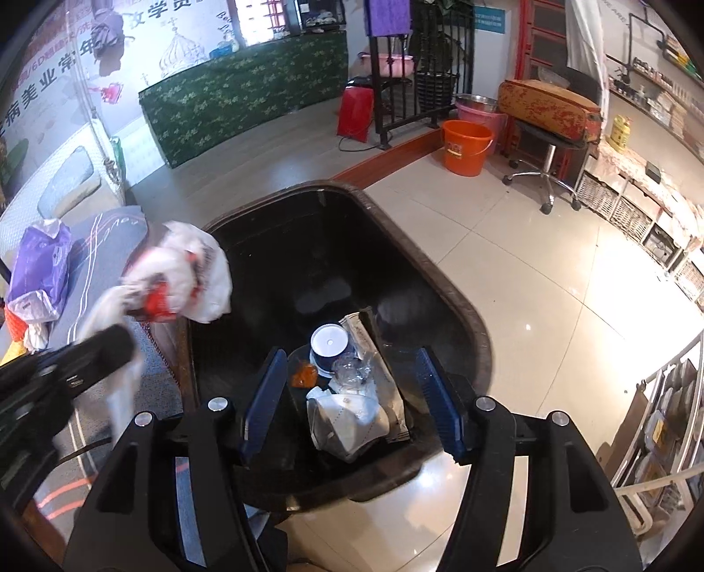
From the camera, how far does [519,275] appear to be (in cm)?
88.7

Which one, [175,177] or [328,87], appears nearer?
[175,177]

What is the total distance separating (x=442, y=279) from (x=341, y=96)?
269.2 centimetres

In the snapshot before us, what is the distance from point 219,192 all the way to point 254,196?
261 mm

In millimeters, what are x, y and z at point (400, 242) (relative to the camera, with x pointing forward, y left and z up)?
(215, -38, 35)

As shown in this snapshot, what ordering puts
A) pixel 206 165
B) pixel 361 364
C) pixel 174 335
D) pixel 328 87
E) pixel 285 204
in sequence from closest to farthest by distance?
pixel 174 335 < pixel 285 204 < pixel 361 364 < pixel 206 165 < pixel 328 87

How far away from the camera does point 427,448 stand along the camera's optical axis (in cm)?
11.6

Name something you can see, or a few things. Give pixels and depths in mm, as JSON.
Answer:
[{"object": "bin", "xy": [462, 317], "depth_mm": 164}, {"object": "grey wrapper", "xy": [374, 352], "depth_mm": 427}, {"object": "orange scrap", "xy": [305, 376], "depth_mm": 438}, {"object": "face mask", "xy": [348, 418], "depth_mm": 333}, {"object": "white-lidded cup", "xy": [329, 341], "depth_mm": 431}]

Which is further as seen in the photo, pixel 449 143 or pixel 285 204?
pixel 449 143

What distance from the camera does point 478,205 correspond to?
1.150 m

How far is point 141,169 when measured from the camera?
165.3 cm

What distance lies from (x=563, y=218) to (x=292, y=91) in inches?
87.26

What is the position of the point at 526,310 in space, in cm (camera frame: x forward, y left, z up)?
(79.5, -59.0, -8.5)

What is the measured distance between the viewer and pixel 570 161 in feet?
3.585

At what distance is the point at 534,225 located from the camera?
3.421ft

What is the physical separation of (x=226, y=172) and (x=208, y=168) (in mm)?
231

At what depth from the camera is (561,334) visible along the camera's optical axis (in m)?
0.718

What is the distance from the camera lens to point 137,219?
270mm
